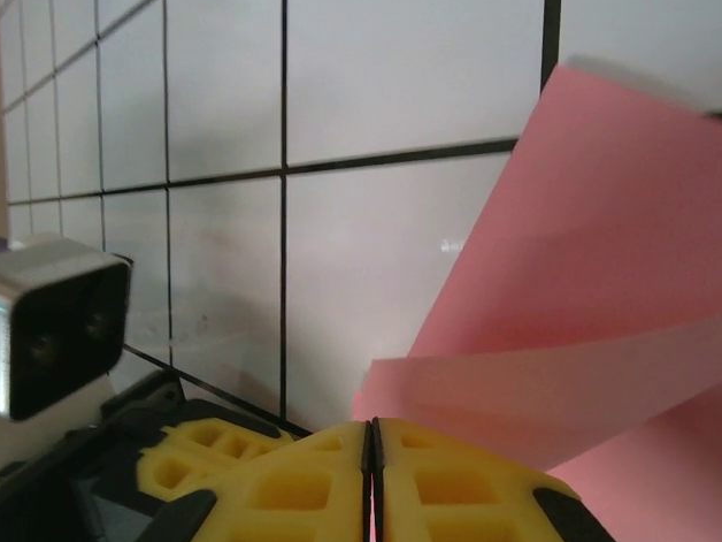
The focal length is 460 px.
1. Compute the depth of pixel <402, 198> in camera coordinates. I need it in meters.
0.136 meters.
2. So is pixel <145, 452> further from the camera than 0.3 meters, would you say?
No.
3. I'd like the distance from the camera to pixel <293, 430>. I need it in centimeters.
17.9 centimeters.
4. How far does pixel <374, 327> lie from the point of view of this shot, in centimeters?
14.7 centimeters.
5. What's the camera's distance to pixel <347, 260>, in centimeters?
15.3 centimeters.
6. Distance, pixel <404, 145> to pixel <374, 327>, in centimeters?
5.7 centimeters.
